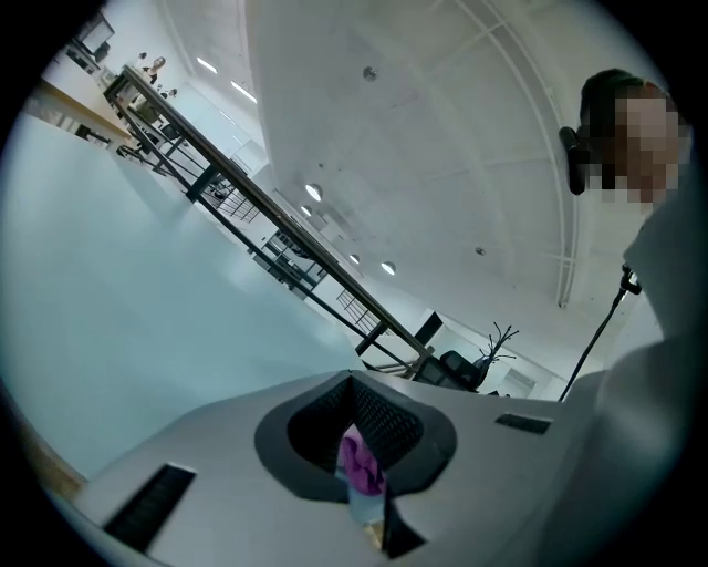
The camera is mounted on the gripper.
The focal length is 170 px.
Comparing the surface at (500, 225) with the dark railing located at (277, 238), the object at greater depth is the dark railing located at (277, 238).
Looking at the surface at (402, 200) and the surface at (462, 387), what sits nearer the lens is the surface at (462, 387).
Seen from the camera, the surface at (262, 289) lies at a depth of 0.5m.
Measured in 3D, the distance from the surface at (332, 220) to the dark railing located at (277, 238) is 2.8m.
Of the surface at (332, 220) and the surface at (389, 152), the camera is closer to the surface at (389, 152).
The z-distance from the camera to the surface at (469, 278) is 3.7m.
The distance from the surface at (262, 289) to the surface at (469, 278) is 4.6m.
